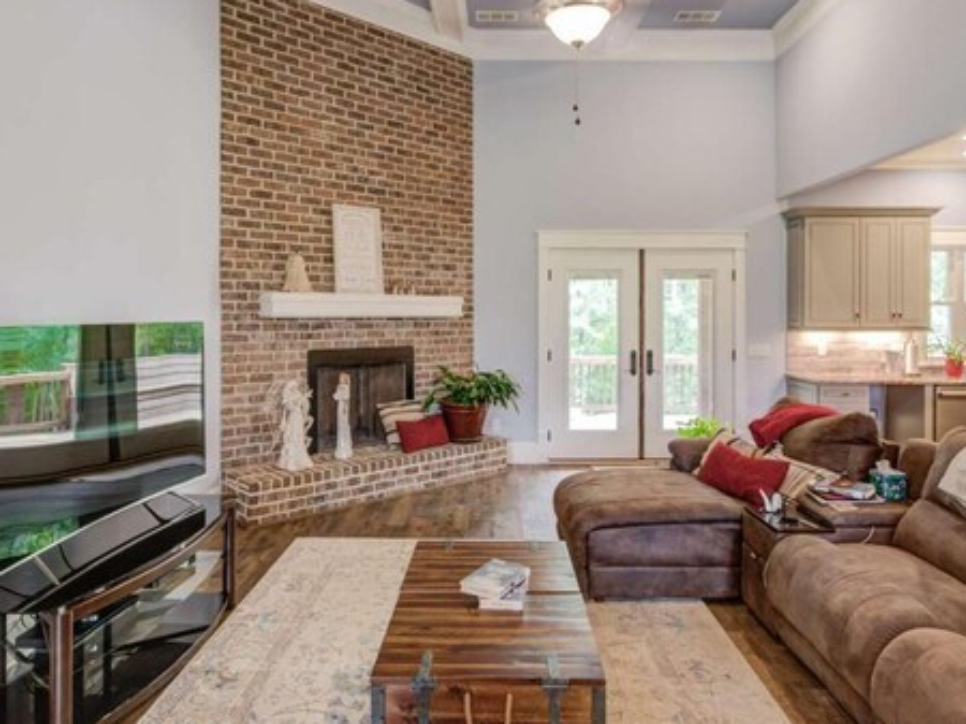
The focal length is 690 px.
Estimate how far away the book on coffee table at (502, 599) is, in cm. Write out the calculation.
Opposite edges: (477, 599), (526, 599)
Actual span ≈ 16.0 cm
Span in pixels = 526 - 477 = 49 px
Distance = focal length · actual span / span in pixels = 690 · 16.0 / 49 = 225.3 cm
